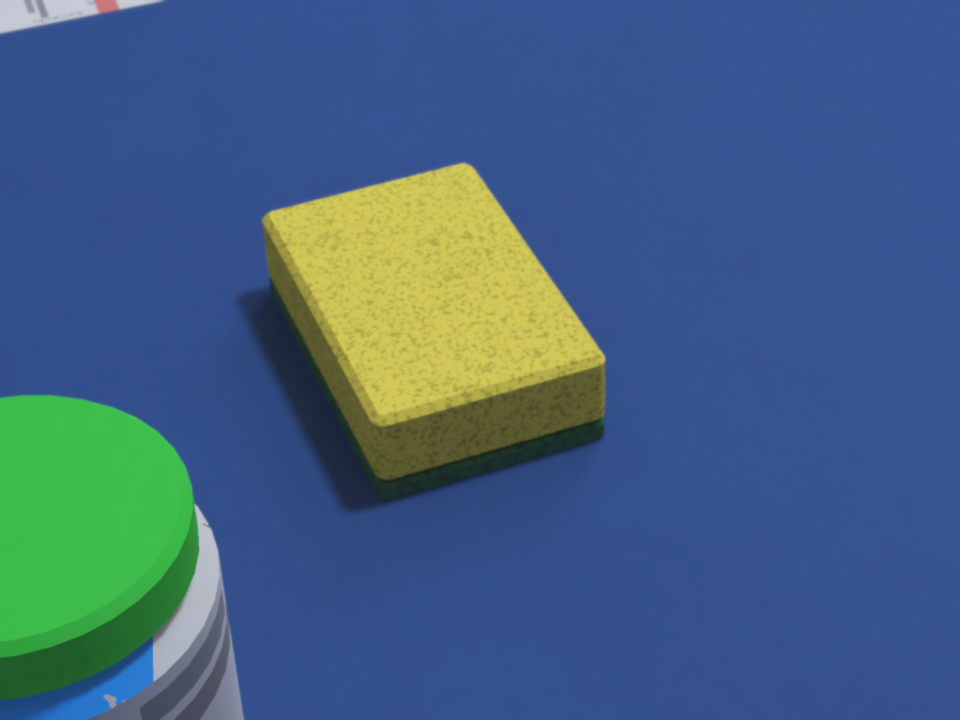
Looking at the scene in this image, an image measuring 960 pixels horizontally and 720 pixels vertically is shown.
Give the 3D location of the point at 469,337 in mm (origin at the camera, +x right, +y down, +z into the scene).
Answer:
(-3, -6, 572)

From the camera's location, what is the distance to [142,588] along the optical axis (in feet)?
1.317

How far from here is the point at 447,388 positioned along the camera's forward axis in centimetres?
55.7

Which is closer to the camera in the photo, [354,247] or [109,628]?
[109,628]

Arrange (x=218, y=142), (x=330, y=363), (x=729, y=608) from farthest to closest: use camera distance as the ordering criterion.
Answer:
(x=218, y=142)
(x=330, y=363)
(x=729, y=608)

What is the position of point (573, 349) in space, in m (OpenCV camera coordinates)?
(0.024, -0.003, 0.567)

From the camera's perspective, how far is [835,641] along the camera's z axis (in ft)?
1.722

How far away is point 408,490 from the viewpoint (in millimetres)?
566

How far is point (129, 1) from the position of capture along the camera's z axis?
2.503 ft

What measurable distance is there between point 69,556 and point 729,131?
13.42 inches

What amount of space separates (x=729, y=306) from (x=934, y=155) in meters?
0.100

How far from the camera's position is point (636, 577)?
54.3 centimetres

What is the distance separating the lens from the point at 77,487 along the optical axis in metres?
0.421

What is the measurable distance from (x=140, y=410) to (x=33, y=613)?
20.4cm

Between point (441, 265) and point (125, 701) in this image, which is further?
point (441, 265)

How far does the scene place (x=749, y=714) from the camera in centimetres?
50.8

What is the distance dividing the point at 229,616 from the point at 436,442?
0.069m
